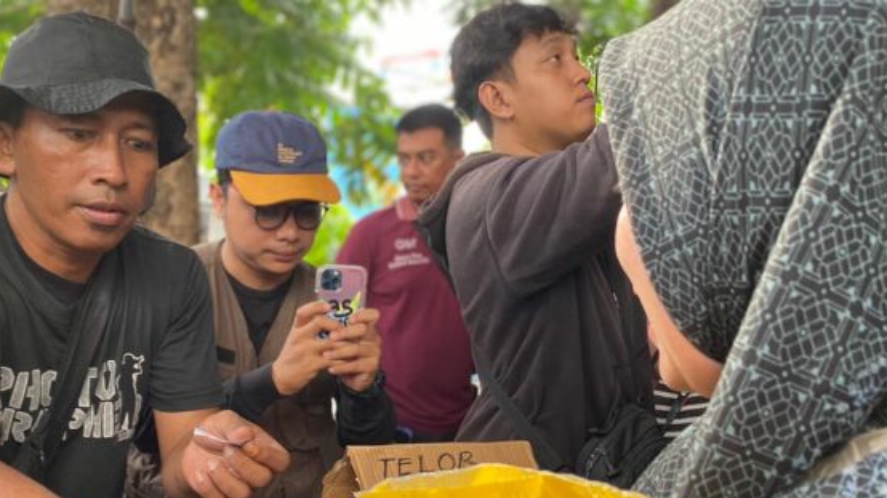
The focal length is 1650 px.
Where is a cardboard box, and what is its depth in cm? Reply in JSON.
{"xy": [401, 466], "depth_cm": 210.4}
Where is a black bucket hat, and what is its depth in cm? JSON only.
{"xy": [76, 79], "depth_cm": 225.1}
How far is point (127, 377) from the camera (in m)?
2.360
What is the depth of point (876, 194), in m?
1.386
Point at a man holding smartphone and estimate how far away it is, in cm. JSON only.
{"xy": [280, 317], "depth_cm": 305.7}
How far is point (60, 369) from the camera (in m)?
2.272
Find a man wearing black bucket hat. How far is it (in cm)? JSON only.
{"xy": [15, 349], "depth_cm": 222.9}
